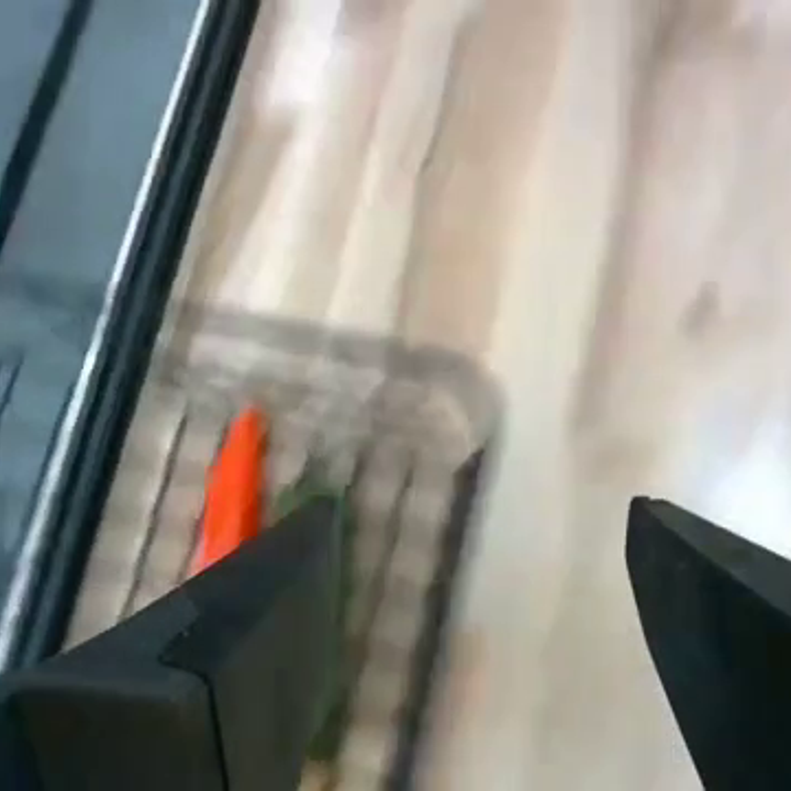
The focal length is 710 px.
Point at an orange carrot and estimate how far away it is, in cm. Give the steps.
Pixel: (236, 471)
Edge pixels: (207, 488), (259, 498)
Span in pixels = sqrt((259 - 207)^2 + (498 - 488)^2) = 53 px
True span: about 2.6 cm
Depth = focal length * true span / span in pixels = 710 * 2.6 / 53 = 34.8 cm
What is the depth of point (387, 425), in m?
0.349
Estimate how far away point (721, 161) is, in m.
0.337
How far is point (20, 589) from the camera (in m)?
0.362
